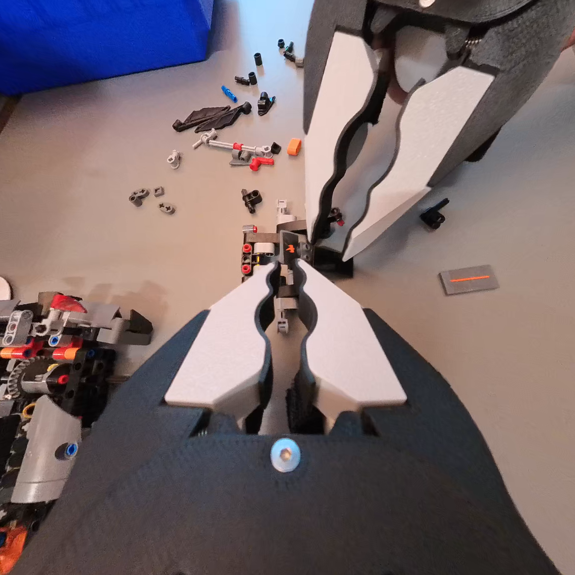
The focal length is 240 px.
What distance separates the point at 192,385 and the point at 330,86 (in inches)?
5.52

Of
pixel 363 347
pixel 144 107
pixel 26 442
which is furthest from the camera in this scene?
pixel 144 107

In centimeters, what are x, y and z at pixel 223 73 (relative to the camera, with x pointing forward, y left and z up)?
(26.0, 6.9, 23.1)

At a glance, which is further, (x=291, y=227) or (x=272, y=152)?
(x=272, y=152)

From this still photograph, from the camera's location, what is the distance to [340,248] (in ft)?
0.595

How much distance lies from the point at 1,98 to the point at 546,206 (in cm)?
58.4

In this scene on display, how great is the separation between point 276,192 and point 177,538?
8.09 inches

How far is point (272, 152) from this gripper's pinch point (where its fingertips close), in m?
0.125

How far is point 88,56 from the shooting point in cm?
26.2

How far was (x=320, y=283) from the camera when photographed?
0.109m

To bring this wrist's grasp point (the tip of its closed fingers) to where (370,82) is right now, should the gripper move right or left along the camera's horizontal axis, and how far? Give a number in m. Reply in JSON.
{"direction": "right", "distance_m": 0.037}

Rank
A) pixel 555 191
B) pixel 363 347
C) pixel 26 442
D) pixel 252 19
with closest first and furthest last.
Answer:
pixel 363 347 → pixel 26 442 → pixel 555 191 → pixel 252 19

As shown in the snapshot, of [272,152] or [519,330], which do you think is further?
[272,152]

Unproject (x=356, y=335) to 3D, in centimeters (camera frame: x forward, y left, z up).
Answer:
(8.3, -2.4, -1.6)

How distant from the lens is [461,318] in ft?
0.510

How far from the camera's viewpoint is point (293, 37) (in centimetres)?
26.3

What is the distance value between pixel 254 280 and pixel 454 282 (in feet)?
0.443

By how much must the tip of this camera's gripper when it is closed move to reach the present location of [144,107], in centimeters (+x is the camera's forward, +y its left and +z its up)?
(11.0, 15.5, 17.9)

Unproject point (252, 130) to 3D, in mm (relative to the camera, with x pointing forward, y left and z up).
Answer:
(230, 33, 150)

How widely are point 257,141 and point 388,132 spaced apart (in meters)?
0.117

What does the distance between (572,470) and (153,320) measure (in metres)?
0.267

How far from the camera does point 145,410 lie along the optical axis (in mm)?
61

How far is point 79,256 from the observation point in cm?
21.2

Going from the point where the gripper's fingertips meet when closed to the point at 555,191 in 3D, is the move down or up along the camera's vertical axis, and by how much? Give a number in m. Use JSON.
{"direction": "up", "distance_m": 0.053}

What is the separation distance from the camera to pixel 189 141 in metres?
0.237

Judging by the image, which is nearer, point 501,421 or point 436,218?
point 501,421

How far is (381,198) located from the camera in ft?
0.410
